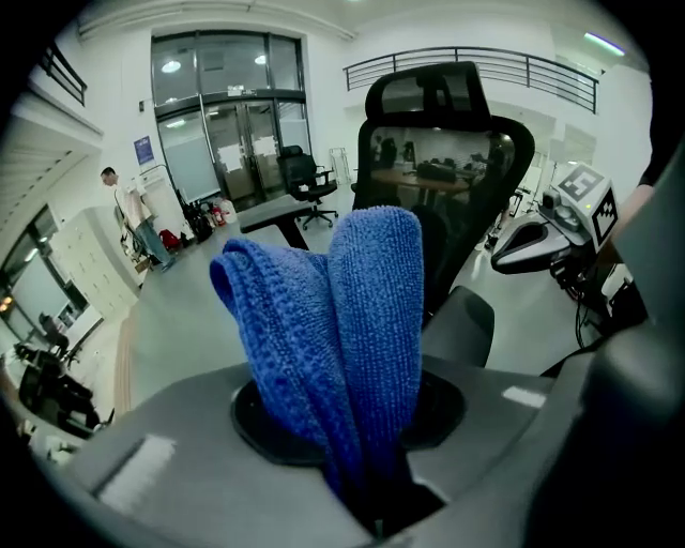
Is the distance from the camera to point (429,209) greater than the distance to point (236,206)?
No
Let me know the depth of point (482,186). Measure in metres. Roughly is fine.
0.3 metres
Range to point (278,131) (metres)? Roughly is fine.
3.0 metres
